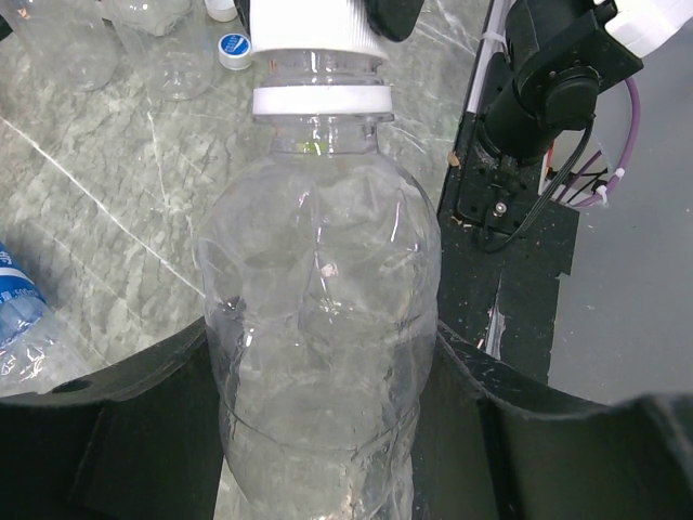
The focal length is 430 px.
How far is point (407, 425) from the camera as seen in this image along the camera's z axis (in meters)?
0.099

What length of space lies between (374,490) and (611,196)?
1.328 feet

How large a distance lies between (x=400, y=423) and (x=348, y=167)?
0.190 ft

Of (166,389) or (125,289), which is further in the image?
(125,289)

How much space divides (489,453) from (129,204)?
0.337 metres

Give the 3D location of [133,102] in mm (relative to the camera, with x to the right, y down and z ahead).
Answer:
(-183, -139, 364)

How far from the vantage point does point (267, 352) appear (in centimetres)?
8.9

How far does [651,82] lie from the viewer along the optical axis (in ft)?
1.502

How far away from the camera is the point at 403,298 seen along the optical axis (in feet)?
0.286

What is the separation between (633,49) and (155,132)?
355 millimetres

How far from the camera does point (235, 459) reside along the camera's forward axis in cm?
9.7

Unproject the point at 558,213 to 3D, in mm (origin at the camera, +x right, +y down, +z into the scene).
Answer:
(193, -44, 382)

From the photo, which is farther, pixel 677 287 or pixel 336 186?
pixel 677 287

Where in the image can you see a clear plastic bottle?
(321, 324)

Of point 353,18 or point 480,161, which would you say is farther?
point 480,161

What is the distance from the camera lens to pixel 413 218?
0.301 feet

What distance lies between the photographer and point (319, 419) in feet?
0.288

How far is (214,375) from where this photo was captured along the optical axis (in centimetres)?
10.6
